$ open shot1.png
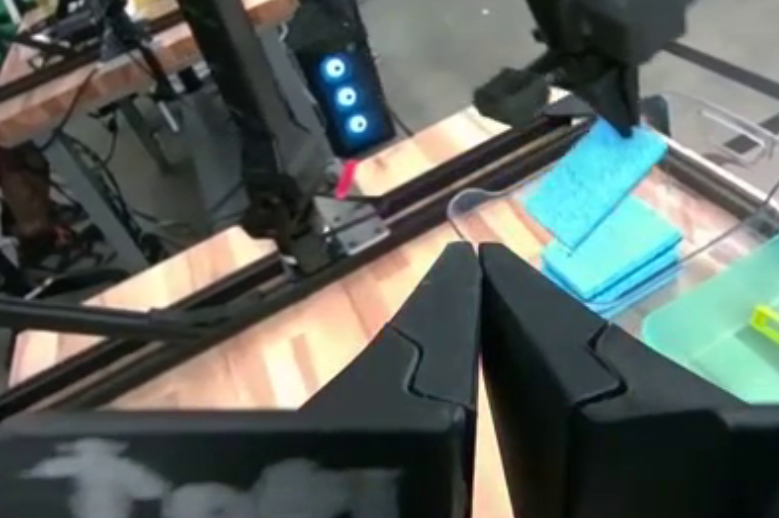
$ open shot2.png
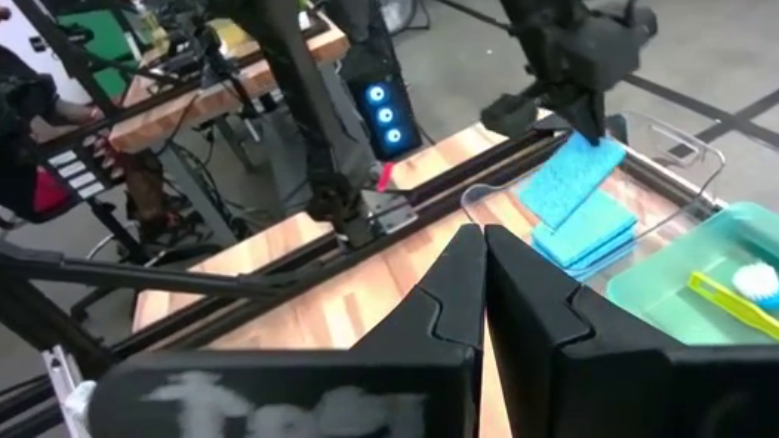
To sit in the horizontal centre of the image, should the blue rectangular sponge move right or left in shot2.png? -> Left
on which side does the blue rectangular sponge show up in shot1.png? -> Right
